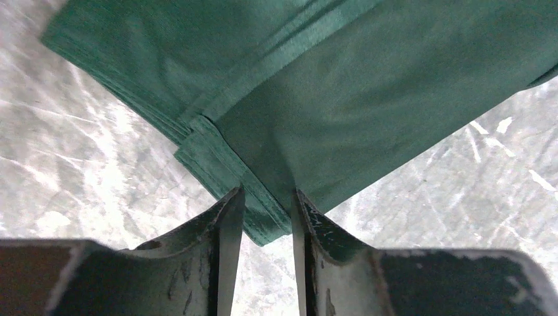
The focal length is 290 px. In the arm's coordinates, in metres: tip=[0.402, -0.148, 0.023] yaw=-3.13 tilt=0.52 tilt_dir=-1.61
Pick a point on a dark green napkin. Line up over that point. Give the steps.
Dark green napkin: at (301, 92)
Where the gripper would land: (266, 190)
Error right in the picture ≈ 0.017 m
Error up in the picture ≈ 0.052 m
Picture right, in the arm's axes = (cos(yaw), sin(yaw)) = (cos(-3.13), sin(-3.13)) = (-1.000, -0.012)
Picture up, in the arm's axes = (-sin(yaw), cos(yaw)) = (0.012, -1.000)
Move = error right × picture right + error up × picture up = 0.017 × (-1.000, -0.012) + 0.052 × (0.012, -1.000) = (-0.016, -0.052) m
Target = tip + move = (0.402, -0.148) + (-0.016, -0.052) = (0.386, -0.200) m
Length of the move = √((-0.016)² + (-0.052)²) = 0.054 m
Lined up already (within 0.02 m)? 0.054 ≥ 0.02, so no
